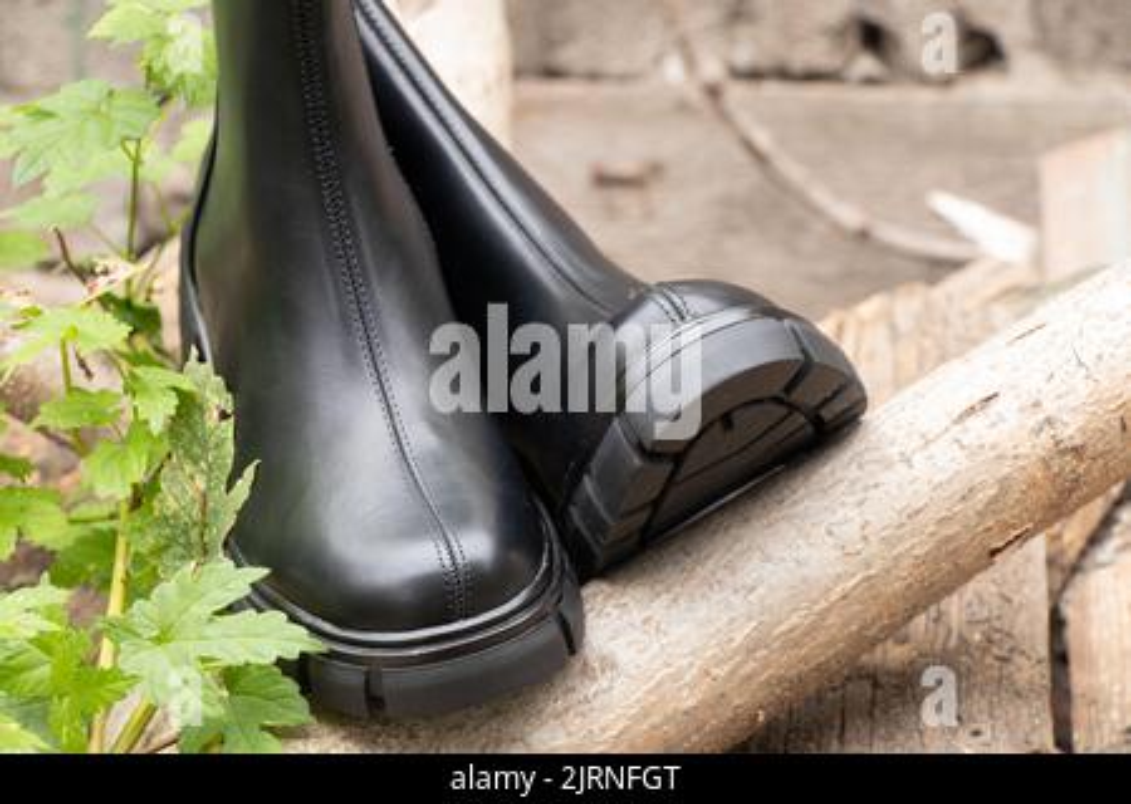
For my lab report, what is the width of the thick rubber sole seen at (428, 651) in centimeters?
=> Looks like 8.7 cm.
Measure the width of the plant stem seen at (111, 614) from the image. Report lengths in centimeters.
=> roughly 0.4 cm
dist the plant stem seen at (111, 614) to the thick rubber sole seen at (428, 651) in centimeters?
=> About 13.0 cm apart.
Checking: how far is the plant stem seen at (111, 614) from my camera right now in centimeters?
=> I'd estimate 98.3 cm.
